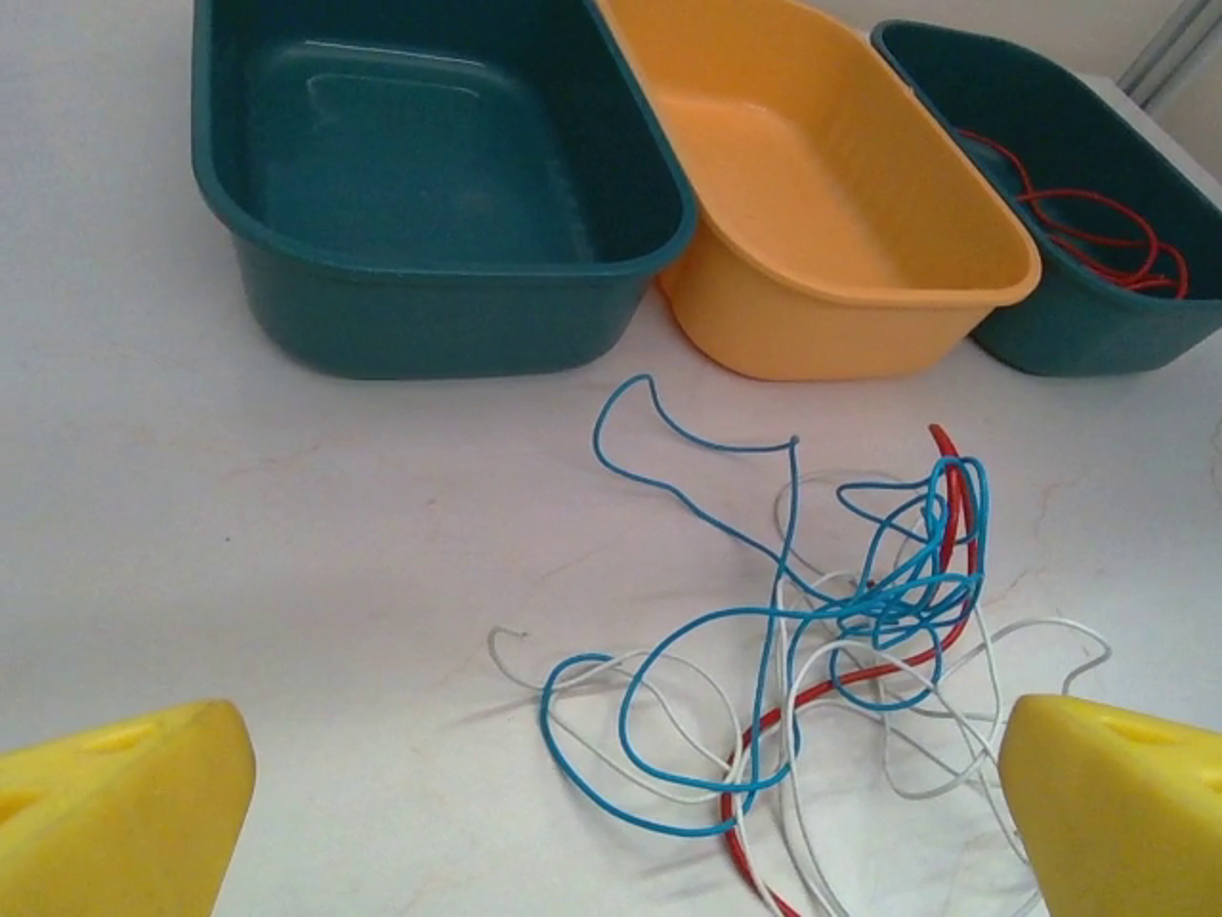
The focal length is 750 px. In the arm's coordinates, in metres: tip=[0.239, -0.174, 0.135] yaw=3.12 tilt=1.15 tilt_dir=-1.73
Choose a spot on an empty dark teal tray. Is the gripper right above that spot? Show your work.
Empty dark teal tray: pixel (440, 172)
Going straight down, the gripper lands at: (478, 894)
Error right in the picture: about -0.052 m
Error up in the picture: about 0.286 m
Picture right, in the arm's axes = (cos(yaw), sin(yaw)) = (cos(3.12), sin(3.12)) = (-1.000, 0.022)
Picture up, in the arm's axes = (-sin(yaw), cos(yaw)) = (-0.022, -1.000)
Move = error right * picture right + error up * picture up = -0.052 * (-1.000, 0.022) + 0.286 * (-0.022, -1.000) = (0.046, -0.287) m
Target = tip + move = (0.239, -0.174) + (0.046, -0.287) = (0.285, -0.461) m
Distance to move = sqrt(0.046^2 + (-0.287)^2) = 0.291 m
Lined up (within 0.02 m)? 0.291 >= 0.02, so no
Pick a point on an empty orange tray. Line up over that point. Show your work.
Empty orange tray: pixel (841, 182)
Going straight down, the gripper lands at: (478, 894)
Error right in the picture: about 0.162 m
Error up in the picture: about 0.358 m
Picture right, in the arm's axes = (cos(yaw), sin(yaw)) = (cos(3.12), sin(3.12)) = (-1.000, 0.022)
Picture up, in the arm's axes = (-sin(yaw), cos(yaw)) = (-0.022, -1.000)
Move = error right * picture right + error up * picture up = 0.162 * (-1.000, 0.022) + 0.358 * (-0.022, -1.000) = (-0.170, -0.354) m
Target = tip + move = (0.239, -0.174) + (-0.170, -0.354) = (0.069, -0.528) m
Distance to move = sqrt((-0.170)^2 + (-0.354)^2) = 0.393 m
Already lined up (within 0.02 m)? 0.393 >= 0.02, so no
